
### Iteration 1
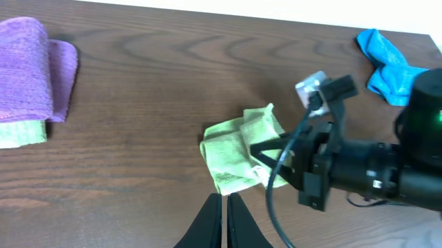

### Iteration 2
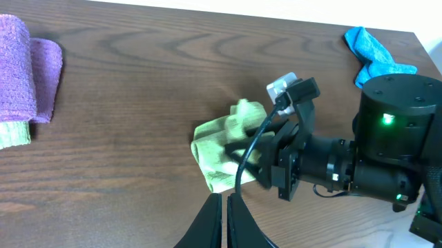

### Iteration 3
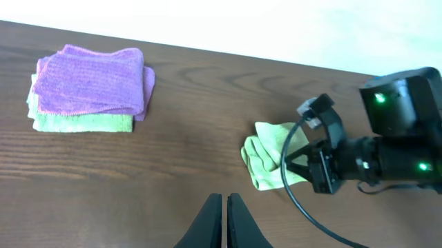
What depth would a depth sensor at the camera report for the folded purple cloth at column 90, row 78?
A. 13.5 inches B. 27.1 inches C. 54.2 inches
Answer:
A
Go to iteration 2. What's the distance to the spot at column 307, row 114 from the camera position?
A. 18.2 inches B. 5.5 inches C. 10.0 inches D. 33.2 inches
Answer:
C
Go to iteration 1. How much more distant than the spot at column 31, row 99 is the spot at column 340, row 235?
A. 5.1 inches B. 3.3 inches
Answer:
A
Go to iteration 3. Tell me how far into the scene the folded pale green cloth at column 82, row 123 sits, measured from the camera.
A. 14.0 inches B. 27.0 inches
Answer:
A
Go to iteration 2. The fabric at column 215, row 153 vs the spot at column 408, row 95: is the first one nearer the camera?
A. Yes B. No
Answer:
B
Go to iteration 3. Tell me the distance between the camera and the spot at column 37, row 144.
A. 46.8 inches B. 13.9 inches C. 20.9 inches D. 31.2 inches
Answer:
B
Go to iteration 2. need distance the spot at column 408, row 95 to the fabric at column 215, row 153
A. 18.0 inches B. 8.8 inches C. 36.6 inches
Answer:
B
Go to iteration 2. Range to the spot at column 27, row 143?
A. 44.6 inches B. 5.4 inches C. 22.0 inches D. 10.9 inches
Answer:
D
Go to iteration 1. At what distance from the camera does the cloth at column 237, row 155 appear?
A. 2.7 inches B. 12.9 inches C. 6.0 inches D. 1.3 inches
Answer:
B
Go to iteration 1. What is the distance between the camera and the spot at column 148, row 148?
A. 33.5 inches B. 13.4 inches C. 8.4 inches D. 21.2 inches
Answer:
B
